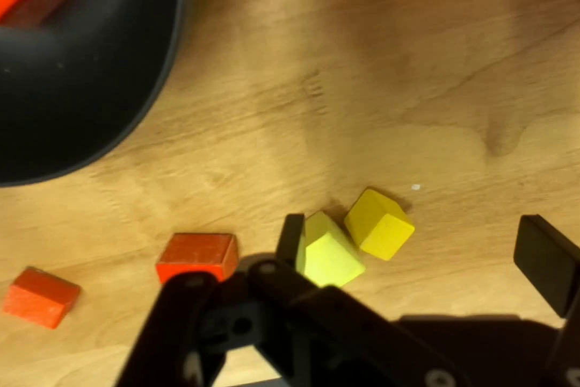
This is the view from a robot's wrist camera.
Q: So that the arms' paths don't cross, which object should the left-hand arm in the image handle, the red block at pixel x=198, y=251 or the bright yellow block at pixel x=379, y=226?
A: the red block
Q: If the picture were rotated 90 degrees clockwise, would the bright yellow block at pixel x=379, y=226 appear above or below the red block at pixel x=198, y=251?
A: below
